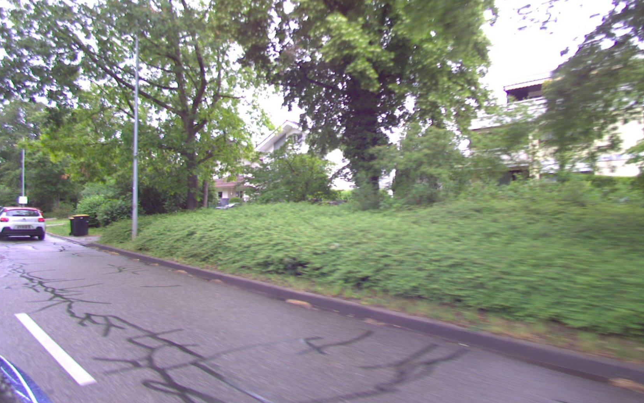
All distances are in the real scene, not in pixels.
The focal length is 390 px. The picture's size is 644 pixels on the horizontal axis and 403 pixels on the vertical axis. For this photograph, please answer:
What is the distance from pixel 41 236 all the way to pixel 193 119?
316 inches

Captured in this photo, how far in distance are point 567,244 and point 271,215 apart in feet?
24.2

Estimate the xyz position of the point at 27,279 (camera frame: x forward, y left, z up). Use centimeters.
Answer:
(821, 604, -155)

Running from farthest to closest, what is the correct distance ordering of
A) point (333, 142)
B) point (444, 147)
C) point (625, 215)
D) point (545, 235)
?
point (333, 142) > point (444, 147) > point (625, 215) > point (545, 235)

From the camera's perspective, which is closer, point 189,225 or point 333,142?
point 189,225

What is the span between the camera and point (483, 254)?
5794 mm

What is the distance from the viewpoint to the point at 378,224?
28.3 feet

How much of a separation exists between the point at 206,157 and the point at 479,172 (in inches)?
554

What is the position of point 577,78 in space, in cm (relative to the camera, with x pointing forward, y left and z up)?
(442, -298, 140)

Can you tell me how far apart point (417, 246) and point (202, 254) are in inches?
224

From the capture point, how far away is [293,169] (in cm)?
2265

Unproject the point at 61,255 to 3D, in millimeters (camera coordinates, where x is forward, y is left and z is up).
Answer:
(13064, 8521, -1703)

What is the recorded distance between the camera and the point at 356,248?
734cm

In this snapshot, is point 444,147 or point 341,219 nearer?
point 341,219

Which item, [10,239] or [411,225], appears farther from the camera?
[10,239]

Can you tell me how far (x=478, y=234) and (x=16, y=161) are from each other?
6076 cm

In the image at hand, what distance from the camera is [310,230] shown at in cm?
888

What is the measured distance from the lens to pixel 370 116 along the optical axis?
16.0m

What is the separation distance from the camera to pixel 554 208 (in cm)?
910

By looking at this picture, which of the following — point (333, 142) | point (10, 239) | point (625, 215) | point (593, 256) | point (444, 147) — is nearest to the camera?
point (593, 256)

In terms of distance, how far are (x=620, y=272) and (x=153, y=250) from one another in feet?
36.9

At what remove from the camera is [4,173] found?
163 ft

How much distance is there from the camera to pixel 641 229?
6.36m
